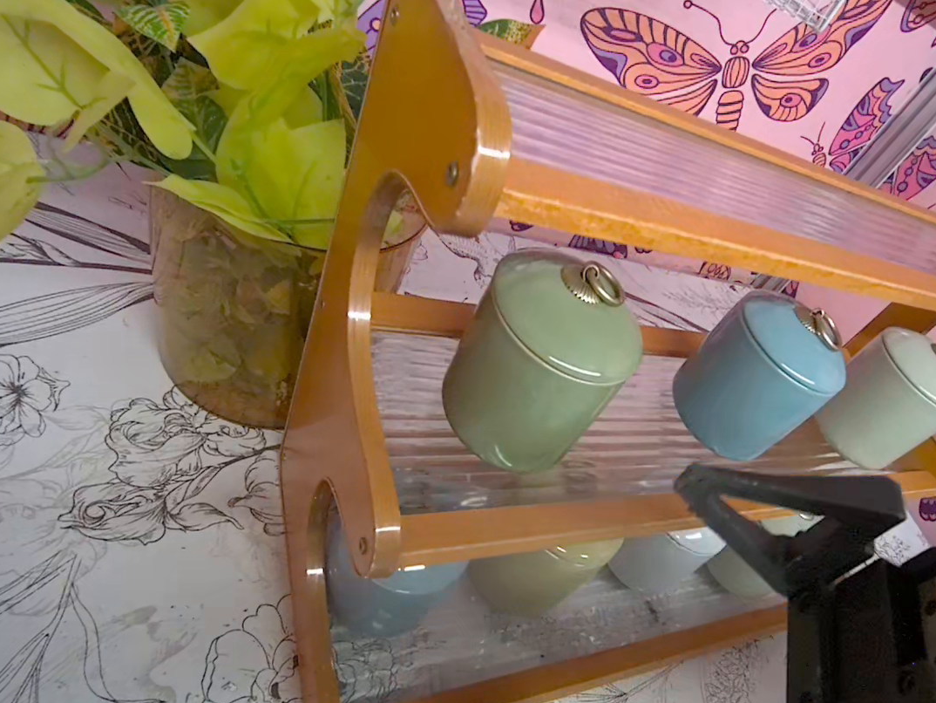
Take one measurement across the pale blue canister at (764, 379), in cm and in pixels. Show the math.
Physical size ≈ 7.2 cm
Edges: (716, 326), (803, 422)
Size in the image = √((803 − 716)² + (422 − 326)²) = 130 px
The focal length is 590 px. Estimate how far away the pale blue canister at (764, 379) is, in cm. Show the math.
Depth = focal length × physical size ÷ size in the image = 590 × 7.2 ÷ 130 = 32.7 cm
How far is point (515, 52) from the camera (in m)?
0.222
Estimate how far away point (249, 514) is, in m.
0.377
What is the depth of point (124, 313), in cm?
41.5
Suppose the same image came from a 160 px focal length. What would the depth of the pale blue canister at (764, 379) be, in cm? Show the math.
Depth = focal length × physical size ÷ size in the image = 160 × 7.2 ÷ 130 = 8.9 cm
